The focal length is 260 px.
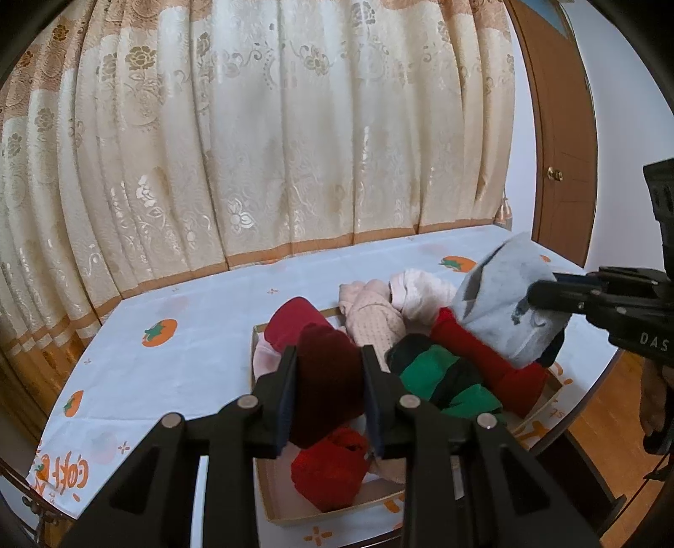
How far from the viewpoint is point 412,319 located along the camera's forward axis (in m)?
0.314

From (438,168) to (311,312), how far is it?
1.744ft

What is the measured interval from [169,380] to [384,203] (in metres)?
0.582

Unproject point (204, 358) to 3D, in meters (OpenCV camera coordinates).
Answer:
(-0.181, 0.101, 0.333)

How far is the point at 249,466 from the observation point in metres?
0.055

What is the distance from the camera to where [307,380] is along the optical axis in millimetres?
104

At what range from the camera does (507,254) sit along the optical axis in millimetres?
139

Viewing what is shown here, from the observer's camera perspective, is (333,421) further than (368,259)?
No

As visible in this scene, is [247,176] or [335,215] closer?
[247,176]

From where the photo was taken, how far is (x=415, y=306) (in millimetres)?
311

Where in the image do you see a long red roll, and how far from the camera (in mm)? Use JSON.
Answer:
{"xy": [484, 358], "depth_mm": 217}

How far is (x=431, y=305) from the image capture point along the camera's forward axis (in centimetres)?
29.9

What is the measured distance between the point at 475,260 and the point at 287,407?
54.1 cm

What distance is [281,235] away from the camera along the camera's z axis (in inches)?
23.27

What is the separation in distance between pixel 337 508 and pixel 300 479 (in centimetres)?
3.7

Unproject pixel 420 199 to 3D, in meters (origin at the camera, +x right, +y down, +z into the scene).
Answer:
(0.243, -0.237, 0.632)

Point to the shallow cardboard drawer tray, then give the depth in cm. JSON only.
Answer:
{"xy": [268, 498], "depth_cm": 15.1}

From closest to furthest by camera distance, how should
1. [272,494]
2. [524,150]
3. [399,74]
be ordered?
[272,494] < [399,74] < [524,150]

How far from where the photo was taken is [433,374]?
214 mm
